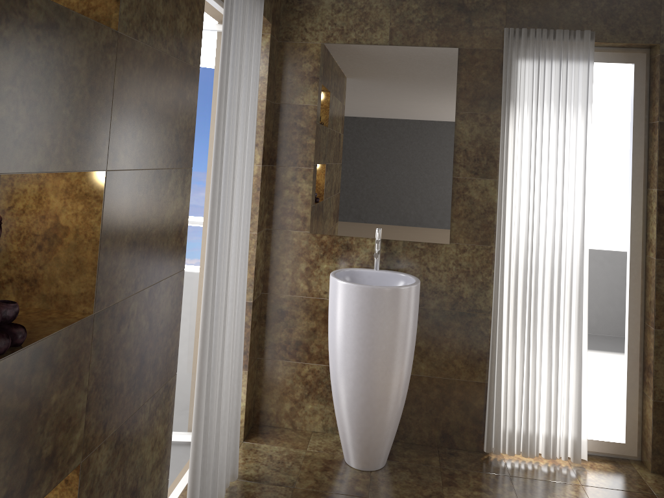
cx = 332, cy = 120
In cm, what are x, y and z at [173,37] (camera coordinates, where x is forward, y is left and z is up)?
(178, 50, 26)

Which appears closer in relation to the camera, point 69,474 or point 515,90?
point 69,474

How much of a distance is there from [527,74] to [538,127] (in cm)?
29

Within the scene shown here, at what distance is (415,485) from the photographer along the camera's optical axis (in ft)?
8.54

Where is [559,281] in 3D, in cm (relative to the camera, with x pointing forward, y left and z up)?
(292, -119, -84)

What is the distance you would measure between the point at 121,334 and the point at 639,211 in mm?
2690

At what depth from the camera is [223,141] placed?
2.18m

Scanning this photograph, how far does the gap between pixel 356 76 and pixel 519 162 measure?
1.00m

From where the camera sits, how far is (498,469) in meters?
2.78

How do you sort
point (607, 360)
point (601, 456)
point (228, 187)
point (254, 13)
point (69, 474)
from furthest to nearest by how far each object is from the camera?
point (607, 360), point (601, 456), point (254, 13), point (228, 187), point (69, 474)

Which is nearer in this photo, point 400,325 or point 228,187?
point 228,187

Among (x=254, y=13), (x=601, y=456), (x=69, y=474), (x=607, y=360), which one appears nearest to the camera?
(x=69, y=474)

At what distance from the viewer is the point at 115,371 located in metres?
1.52

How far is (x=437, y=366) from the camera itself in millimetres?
2998

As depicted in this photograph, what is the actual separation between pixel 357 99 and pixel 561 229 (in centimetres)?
128

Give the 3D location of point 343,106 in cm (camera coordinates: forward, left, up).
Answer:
(316, -7, 8)

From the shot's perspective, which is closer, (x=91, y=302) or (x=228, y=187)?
(x=91, y=302)

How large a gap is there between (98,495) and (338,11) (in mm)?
2454

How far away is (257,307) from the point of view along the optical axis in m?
3.05

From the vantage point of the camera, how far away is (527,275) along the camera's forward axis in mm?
2936

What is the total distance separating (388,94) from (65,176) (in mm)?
1988

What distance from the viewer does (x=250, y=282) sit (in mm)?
2954

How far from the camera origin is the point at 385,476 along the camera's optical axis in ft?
8.72
